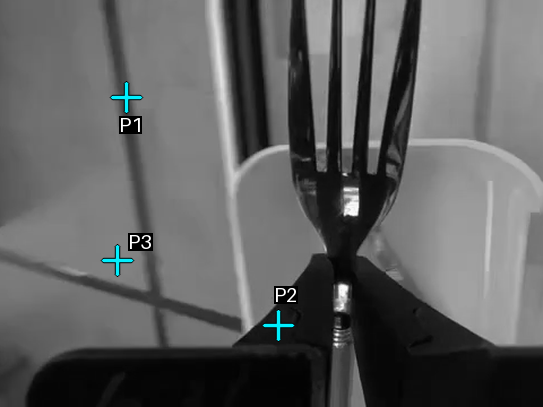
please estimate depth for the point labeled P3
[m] 1.79 meters, roughly.
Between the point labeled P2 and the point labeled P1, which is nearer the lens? The point labeled P2 is nearer the lens.
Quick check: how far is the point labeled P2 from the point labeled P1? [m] I get 1.57 meters.
